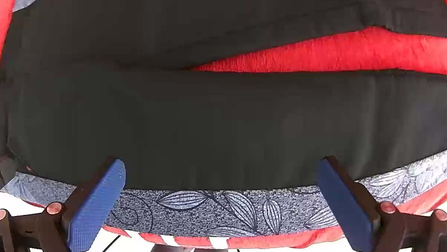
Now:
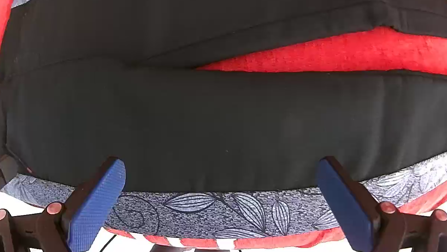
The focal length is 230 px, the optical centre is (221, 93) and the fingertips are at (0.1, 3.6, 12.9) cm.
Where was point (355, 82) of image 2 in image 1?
[346, 82]
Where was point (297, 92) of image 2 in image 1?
[287, 93]
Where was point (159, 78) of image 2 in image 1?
[154, 79]
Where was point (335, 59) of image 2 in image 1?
[326, 60]
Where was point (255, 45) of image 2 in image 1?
[245, 46]
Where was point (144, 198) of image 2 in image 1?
[138, 196]
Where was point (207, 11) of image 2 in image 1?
[199, 15]
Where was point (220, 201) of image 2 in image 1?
[212, 199]
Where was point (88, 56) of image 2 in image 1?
[86, 59]
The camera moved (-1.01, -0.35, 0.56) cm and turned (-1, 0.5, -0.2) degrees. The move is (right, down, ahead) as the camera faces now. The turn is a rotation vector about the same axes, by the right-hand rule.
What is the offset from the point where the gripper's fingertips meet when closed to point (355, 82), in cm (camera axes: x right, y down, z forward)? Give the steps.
In image 1: (346, 82)
Lens distortion: too large to triangulate
Estimated depth ≈ 19.2 cm
Right of the camera ≈ 12.8 cm
Down from the camera ≈ -1.1 cm
Offset = (right, down, depth) − fingertips = (12.8, -1.1, 19.2) − (0.1, 3.6, 12.9) = (12.7, -4.7, 6.3) cm
Is that point where the fingertips would close? no
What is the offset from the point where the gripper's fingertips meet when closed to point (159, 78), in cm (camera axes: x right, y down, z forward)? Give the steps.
In image 1: (154, 79)
Lens distortion: small
With the camera's turn undone = (154, 79) rotated by (1, -0.5, 0.2) degrees = (152, 75)
Disparity in x = 152 − 159 = -7 px, too small to triangulate
Estimated depth ≈ 20.3 cm
Right of the camera = (x − centre x) × depth ÷ focal length = (159 − 221) × 20.3 ÷ 230 = -5.5 cm
Down from the camera = (y − centre y) × depth ÷ focal length = (78 − 93) × 20.3 ÷ 230 = -1.3 cm
Offset = (right, down, depth) − fingertips = (-5.5, -1.3, 20.3) − (0.1, 3.6, 12.9) = (-5.6, -4.9, 7.4) cm
Is that point where the fingertips would close? no
